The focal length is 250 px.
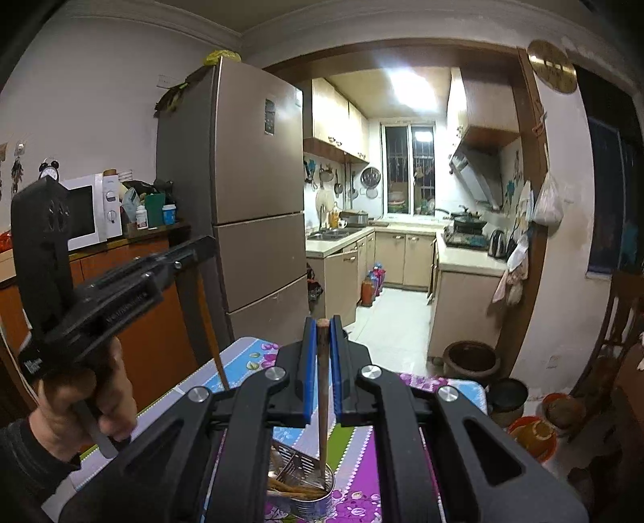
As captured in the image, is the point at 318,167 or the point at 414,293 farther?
the point at 414,293

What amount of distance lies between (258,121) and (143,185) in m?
0.572

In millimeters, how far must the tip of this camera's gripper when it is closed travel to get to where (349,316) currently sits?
2090

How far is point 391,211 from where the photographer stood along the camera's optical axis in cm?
341.5

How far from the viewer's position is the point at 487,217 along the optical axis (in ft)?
6.116

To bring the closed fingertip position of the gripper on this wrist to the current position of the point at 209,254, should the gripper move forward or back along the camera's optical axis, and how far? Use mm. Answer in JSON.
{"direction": "forward", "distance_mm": 51}

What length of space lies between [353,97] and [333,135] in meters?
0.751

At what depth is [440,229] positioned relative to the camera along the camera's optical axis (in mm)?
2795

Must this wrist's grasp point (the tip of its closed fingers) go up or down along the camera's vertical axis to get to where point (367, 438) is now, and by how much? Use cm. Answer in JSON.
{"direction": "down", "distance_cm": 32.0}

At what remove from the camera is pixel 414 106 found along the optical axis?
7.823 ft

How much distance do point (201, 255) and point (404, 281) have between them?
310.3 centimetres

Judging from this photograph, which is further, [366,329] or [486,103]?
[366,329]

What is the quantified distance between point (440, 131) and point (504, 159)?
1.654 metres

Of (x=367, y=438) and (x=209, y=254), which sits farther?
(x=367, y=438)

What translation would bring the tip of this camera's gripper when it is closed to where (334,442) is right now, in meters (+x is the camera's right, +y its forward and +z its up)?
(0.021, 0.280, -0.323)

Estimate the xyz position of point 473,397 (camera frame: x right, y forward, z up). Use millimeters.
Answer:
(379, 472, -331)

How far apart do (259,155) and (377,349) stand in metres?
1.656

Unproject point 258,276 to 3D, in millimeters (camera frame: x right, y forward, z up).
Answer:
(-280, 1042, -44)

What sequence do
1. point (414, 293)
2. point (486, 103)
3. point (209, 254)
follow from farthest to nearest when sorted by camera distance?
point (414, 293), point (486, 103), point (209, 254)

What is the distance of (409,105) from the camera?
238.2 cm

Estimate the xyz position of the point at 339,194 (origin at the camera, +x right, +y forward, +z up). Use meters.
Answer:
(0.226, 3.264, 0.972)

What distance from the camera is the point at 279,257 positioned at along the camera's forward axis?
115.9 cm

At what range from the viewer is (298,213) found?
125.4cm

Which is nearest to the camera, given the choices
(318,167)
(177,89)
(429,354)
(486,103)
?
(177,89)

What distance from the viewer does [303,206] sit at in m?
1.280

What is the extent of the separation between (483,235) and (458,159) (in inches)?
33.04

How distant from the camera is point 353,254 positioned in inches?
78.59
